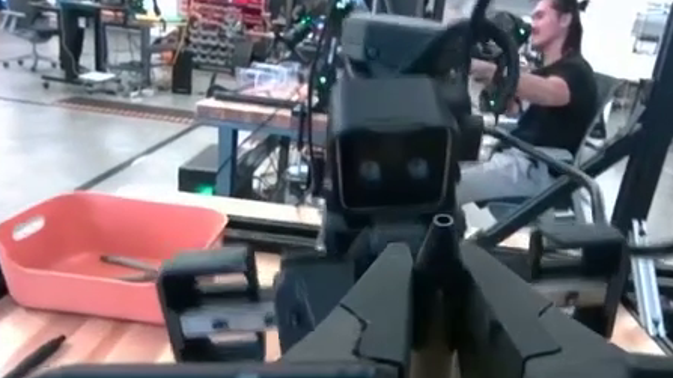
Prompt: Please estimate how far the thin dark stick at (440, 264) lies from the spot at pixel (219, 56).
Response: 5.16m

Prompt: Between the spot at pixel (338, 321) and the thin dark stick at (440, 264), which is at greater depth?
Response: the thin dark stick at (440, 264)

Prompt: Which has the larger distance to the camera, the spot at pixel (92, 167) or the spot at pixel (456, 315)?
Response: the spot at pixel (92, 167)

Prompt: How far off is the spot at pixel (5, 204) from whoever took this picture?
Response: 2.72m

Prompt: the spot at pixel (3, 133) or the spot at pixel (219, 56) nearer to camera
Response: the spot at pixel (3, 133)

